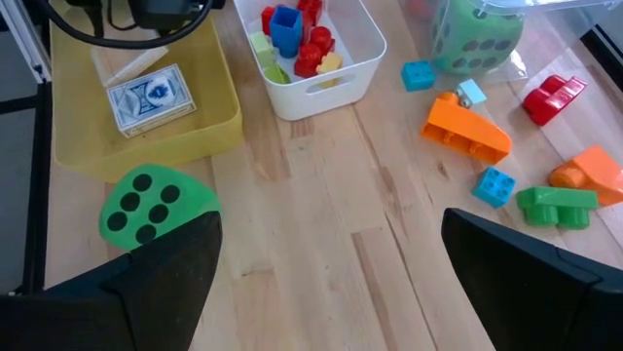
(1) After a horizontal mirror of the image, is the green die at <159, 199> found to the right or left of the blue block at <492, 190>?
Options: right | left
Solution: right
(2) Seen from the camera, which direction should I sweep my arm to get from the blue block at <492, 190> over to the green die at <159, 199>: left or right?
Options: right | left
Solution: left
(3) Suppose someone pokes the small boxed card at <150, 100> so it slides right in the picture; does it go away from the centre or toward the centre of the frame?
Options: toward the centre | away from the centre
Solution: toward the centre
